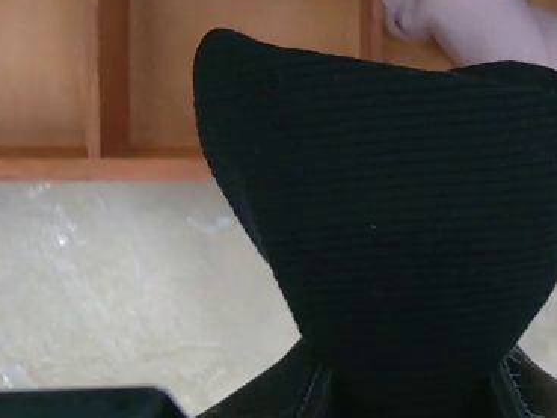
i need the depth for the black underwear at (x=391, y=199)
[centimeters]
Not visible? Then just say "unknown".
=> 9.6 cm
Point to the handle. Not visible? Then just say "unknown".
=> unknown
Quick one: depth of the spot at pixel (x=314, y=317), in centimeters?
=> 10.5 cm
